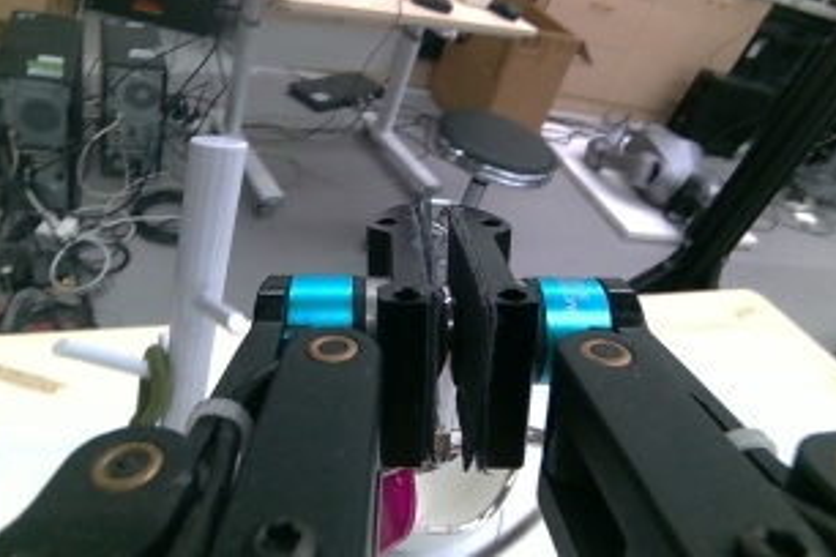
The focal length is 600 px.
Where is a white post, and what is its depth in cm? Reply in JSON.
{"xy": [214, 176], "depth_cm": 20.7}
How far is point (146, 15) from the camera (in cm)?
260.5
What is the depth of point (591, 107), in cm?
325.7
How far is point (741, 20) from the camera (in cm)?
315.8
